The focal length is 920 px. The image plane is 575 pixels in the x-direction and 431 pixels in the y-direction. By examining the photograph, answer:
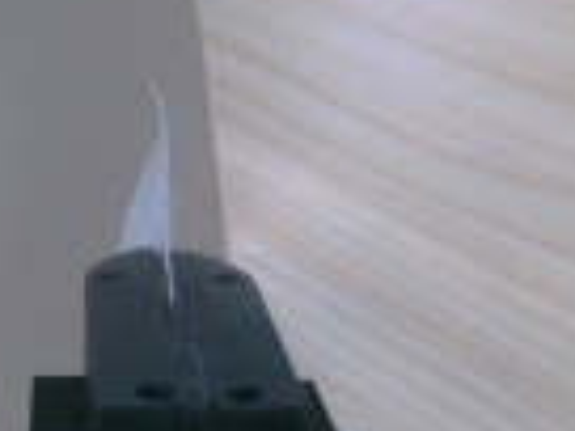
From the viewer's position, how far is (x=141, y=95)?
189 millimetres

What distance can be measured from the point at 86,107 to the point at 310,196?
0.347 feet

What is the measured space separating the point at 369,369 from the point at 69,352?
0.075m

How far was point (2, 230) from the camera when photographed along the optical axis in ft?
0.552

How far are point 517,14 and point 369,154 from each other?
73 mm

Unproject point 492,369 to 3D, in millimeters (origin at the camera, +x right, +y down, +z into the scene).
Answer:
(48, 37, 234)

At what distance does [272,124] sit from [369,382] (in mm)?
93

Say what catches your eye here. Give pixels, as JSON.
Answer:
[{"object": "small packet", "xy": [154, 204]}]

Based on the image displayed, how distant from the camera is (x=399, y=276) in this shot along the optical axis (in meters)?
0.251

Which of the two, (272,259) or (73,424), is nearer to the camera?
(73,424)

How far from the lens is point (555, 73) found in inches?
11.67

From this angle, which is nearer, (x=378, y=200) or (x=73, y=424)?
(x=73, y=424)

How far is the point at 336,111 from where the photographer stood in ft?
0.956

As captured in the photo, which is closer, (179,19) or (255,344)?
(255,344)

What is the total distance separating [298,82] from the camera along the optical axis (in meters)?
0.301

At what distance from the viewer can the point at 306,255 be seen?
25.7cm

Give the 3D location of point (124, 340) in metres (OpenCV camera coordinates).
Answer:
(-0.016, 0.012, 0.090)

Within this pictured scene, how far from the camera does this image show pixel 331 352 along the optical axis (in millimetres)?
237
